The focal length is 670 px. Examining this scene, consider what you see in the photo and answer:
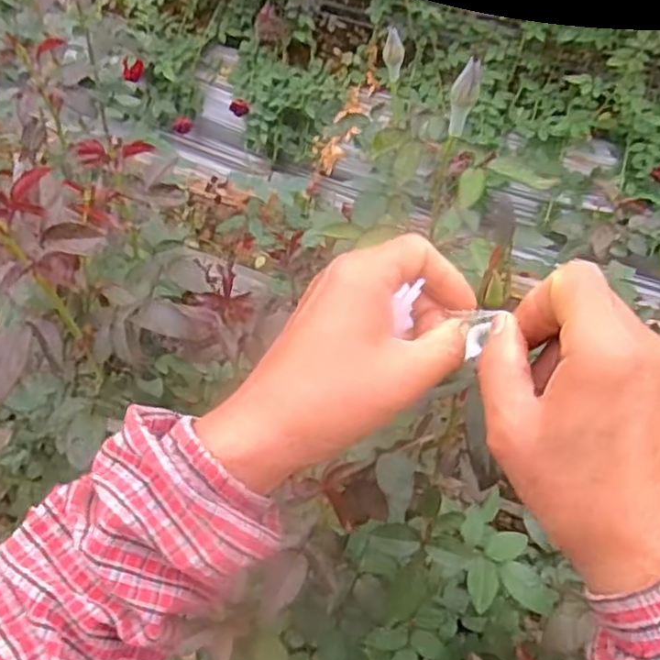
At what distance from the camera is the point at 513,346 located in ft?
1.011

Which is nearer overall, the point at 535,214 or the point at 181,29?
the point at 535,214

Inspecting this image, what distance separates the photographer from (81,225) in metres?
0.500

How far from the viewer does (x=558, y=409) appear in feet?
0.897

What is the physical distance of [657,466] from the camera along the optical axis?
10.34 inches

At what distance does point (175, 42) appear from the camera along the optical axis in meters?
2.078

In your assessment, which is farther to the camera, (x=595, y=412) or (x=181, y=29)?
(x=181, y=29)

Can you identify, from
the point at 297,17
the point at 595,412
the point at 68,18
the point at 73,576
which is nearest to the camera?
the point at 595,412

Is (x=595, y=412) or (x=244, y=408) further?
(x=244, y=408)

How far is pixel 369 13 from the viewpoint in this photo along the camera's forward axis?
187.8cm

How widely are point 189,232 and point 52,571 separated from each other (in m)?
1.868

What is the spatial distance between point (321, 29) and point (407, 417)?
1.768m

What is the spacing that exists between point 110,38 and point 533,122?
1.326m

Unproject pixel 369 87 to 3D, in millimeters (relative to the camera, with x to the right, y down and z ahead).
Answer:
(116, -706, 1965)

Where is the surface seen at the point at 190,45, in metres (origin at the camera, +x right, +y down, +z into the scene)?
(-0.428, -0.870, 2.065)

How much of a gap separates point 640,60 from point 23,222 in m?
1.459

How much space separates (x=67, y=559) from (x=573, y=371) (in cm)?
22.8

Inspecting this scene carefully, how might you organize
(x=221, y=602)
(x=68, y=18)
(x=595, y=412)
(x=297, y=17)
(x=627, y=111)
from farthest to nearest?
(x=68, y=18) → (x=297, y=17) → (x=627, y=111) → (x=221, y=602) → (x=595, y=412)

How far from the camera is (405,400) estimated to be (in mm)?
323

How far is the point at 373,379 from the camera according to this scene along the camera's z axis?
312 mm

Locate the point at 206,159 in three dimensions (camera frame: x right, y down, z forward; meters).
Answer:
(-0.391, -0.539, 2.142)

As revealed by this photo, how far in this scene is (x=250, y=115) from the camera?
2.017 meters

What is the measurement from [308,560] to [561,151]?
1568 mm
